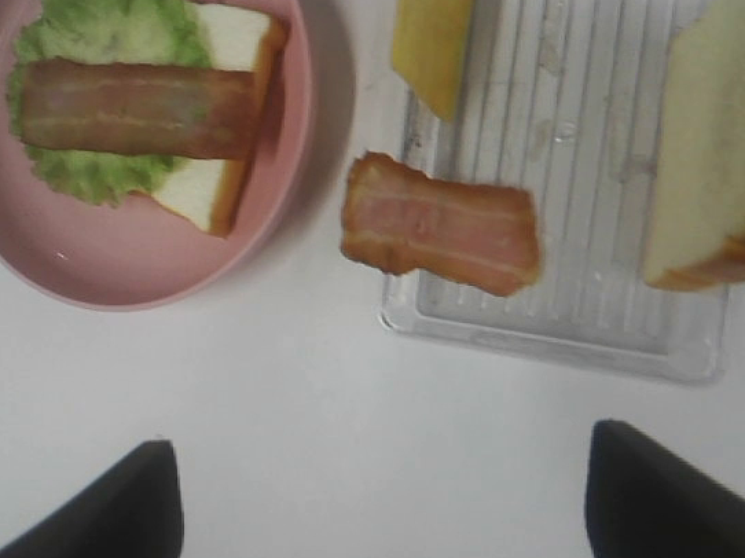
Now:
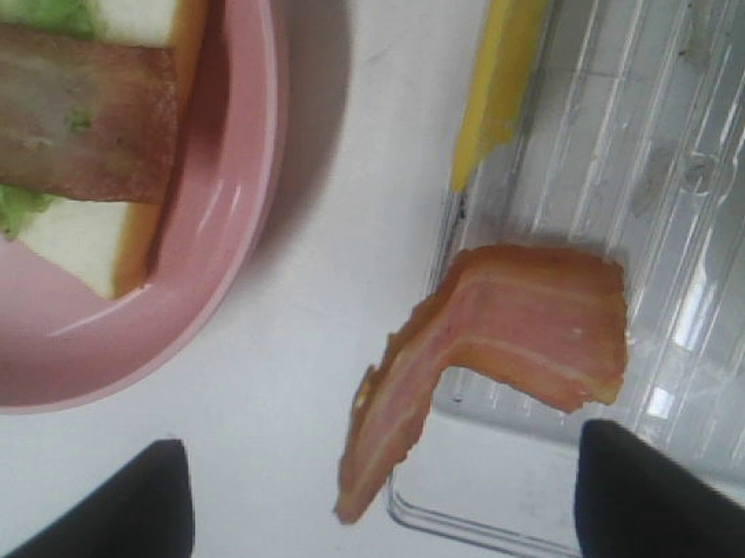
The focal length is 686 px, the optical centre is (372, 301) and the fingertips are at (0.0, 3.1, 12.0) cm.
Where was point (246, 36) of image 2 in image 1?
[295, 72]
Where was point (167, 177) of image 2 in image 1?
[247, 148]
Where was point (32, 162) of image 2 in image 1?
[170, 138]
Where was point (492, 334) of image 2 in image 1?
[452, 247]
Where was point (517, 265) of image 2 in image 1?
[462, 196]
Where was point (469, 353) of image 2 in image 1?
[438, 261]
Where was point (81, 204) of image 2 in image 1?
[195, 166]
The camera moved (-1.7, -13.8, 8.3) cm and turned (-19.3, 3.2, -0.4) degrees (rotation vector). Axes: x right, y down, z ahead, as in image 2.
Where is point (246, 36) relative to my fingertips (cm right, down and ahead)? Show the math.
Same point in image 1: (295, 72)
Lens distortion: small
Without the rotation = (295, 72) rotated by (19.3, -3.2, 0.4) degrees = (239, -235)
Shift in y = -235 - 36 = -271 px
Pixels from centre = -235 - 301 = -536 px
Depth = (focal length * move down - pixels from centre * move ahead) / shift = (686 * (-13.8) - (-536) * 8.3) / (-271) = (-9466.8 - (-4448.8)) / (-271) = -5018 / (-271) = 18.5 cm
Right of the camera = (x - centre x) * depth / focal length = (246 - 372) * 18.5 / 686 = -3.4 cm
Down from the camera = (y - centre y) * depth / focal length = (36 - 301) * 18.5 / 686 = -7.1 cm
Offset = (right, down, depth) - fingertips = (-3.4, -7.1, 18.5) - (0.0, 3.1, 12.0) = (-3.4, -10.2, 6.5) cm
Would the fingertips close on that exact spot? no
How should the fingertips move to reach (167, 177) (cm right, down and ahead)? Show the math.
Same point in image 1: (247, 148)
Lens distortion: small
Without the rotation = (247, 148) rotated by (19.3, -3.2, 0.4) degrees = (187, -131)
Shift in y = -131 - 177 = -308 px
Pixels from centre = -131 - 301 = -432 px
Depth = (focal length * move down - pixels from centre * move ahead) / shift = (686 * (-13.8) - (-432) * 8.3) / (-308) = (-9466.8 - (-3585.6)) / (-308) = -5881.2 / (-308) = 19.1 cm
Right of the camera = (x - centre x) * depth / focal length = (167 - 372) * 19.1 / 686 = -5.7 cm
Down from the camera = (y - centre y) * depth / focal length = (177 - 301) * 19.1 / 686 = -3.5 cm
Offset = (right, down, depth) - fingertips = (-5.7, -3.5, 19.1) - (0.0, 3.1, 12.0) = (-5.7, -6.6, 7.1) cm
Would the fingertips close on that exact spot? no
